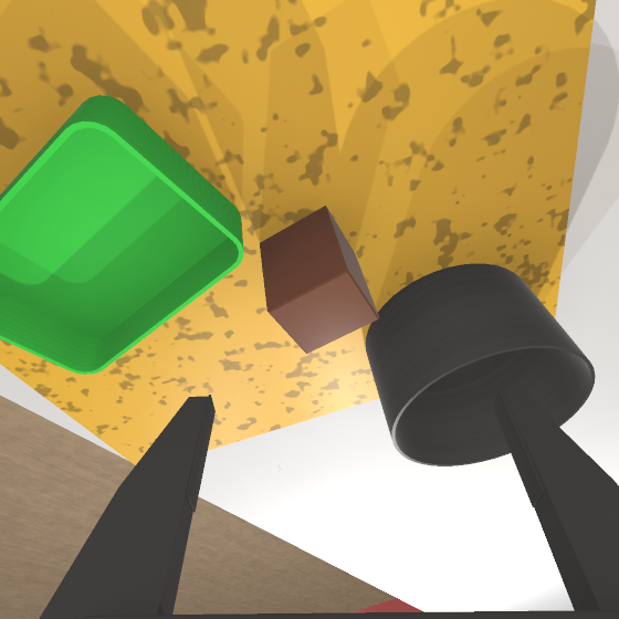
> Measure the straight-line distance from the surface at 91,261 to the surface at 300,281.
0.087 metres
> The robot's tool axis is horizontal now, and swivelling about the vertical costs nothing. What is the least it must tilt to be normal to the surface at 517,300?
1 degree
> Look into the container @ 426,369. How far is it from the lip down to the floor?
0.047 metres
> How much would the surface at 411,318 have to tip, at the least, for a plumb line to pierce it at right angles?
89 degrees
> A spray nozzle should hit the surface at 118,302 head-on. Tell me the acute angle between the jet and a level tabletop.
90 degrees
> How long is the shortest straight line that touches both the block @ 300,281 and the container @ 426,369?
0.034 metres
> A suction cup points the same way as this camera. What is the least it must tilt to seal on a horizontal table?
44 degrees
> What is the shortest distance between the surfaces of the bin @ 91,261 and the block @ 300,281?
0.010 metres
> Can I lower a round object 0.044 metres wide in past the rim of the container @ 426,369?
yes
